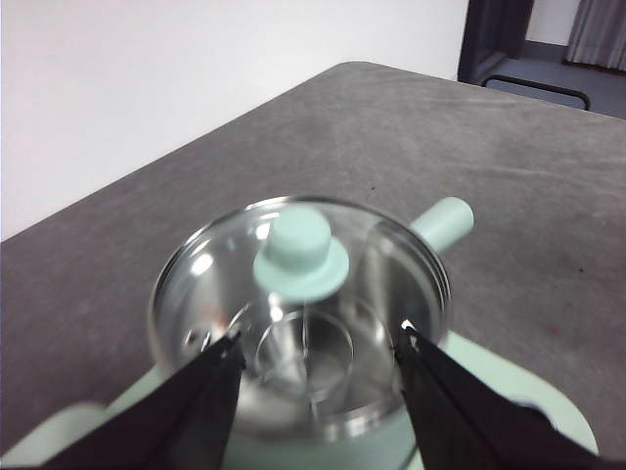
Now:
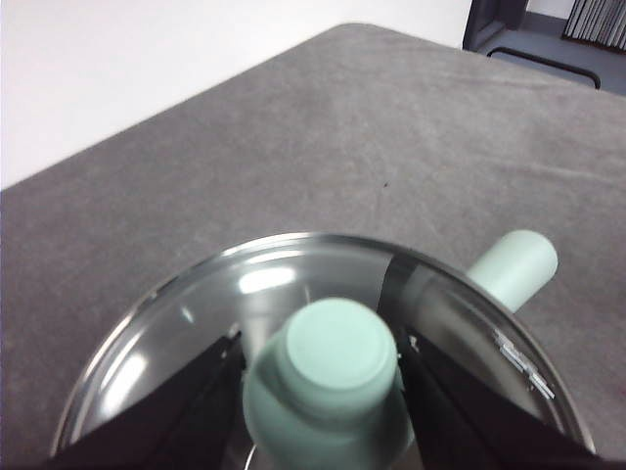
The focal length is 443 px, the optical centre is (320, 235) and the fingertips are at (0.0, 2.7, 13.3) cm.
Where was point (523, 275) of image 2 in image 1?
[447, 226]
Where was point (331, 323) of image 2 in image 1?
[300, 223]
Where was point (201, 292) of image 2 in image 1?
[236, 232]
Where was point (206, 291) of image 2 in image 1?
[240, 232]
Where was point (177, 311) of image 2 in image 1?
[224, 240]
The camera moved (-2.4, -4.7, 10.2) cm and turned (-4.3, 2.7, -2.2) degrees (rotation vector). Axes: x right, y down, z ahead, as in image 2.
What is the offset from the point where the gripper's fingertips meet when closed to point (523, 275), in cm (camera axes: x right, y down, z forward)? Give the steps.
Match in image 1: (447, 226)
Lens distortion: small
Without the rotation = (447, 226) rotated by (4.3, -2.7, 2.2) degrees = (426, 197)
Parallax in x = 426 - 523 = -97 px
Pixels from centre = 426 - 320 = 106 px
Depth = (focal length · move right - pixels from centre · move ahead) / parallax = (443 · (-2.4) - 106 · 10.2) / (-97) = (-1063.2 - 1081.2) / (-97) = -2144.4 / (-97) = 22.1 cm
Right of the camera = (x - centre x) · depth / focal length = (523 - 320) · 22.1 / 443 = 10.1 cm
Down from the camera = (y - centre y) · depth / focal length = (275 - 235) · 22.1 / 443 = 2.0 cm
Offset = (right, down, depth) - fingertips = (10.1, 2.0, 22.1) - (0.0, 2.7, 13.3) = (10.1, -0.7, 8.8) cm
Between the fingers? no
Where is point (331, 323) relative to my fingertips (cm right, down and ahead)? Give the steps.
Match in image 1: (300, 223)
Lens distortion: small
Without the rotation = (300, 223) rotated by (4.3, -2.7, 2.2) degrees = (280, 188)
Parallax in y = 188 - 323 = -135 px
Pixels from centre = 188 - 235 = -47 px
Depth = (focal length · move down - pixels from centre · move ahead) / parallax = (443 · (-4.7) - (-47) · 10.2) / (-135) = (-2082.1 - (-479.4)) / (-135) = -1602.7 / (-135) = 11.9 cm
Right of the camera = (x - centre x) · depth / focal length = (331 - 320) · 11.9 / 443 = 0.3 cm
Down from the camera = (y - centre y) · depth / focal length = (323 - 235) · 11.9 / 443 = 2.4 cm
Offset = (right, down, depth) - fingertips = (0.3, 2.4, 11.9) - (0.0, 2.7, 13.3) = (0.3, -0.3, -1.4) cm
Between the fingers? yes
